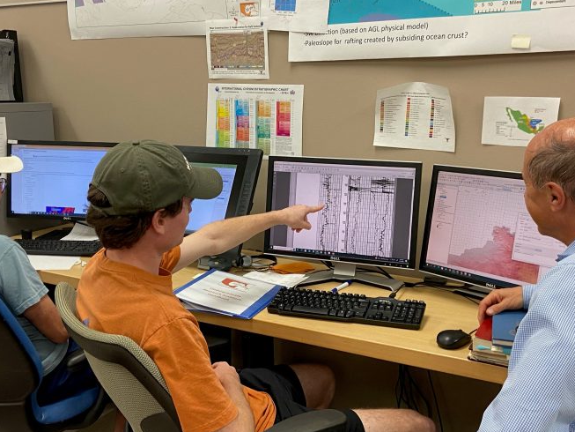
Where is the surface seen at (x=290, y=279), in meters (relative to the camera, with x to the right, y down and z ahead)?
(0.01, 0.21, 2.11)

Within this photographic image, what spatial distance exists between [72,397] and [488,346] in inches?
48.2

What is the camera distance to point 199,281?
2.04m

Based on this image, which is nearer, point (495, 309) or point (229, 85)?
point (495, 309)

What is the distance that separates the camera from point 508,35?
1.94 meters

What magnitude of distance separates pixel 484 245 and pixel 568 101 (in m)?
0.50

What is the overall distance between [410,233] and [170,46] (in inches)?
51.0

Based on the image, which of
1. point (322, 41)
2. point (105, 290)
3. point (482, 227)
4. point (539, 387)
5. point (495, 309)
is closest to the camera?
point (539, 387)

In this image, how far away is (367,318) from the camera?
1.75 m

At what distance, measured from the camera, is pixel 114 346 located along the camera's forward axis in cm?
115

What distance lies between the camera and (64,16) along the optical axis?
9.44ft

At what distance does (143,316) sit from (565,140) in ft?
2.79

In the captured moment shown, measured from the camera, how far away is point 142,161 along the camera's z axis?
1.29 m

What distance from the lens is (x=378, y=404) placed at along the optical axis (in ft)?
7.88

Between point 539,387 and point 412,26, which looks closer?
point 539,387

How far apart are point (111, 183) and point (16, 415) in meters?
0.86

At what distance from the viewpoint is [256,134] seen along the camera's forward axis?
8.08 ft

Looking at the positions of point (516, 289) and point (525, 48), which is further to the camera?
point (525, 48)

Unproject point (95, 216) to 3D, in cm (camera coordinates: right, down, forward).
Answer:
(-40, 0, 131)

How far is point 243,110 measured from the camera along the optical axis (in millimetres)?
2476

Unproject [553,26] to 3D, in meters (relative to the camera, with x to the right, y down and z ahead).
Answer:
(0.78, -0.56, 1.88)

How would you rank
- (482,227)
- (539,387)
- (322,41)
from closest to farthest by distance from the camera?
(539,387)
(482,227)
(322,41)

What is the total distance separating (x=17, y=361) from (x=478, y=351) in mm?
1173
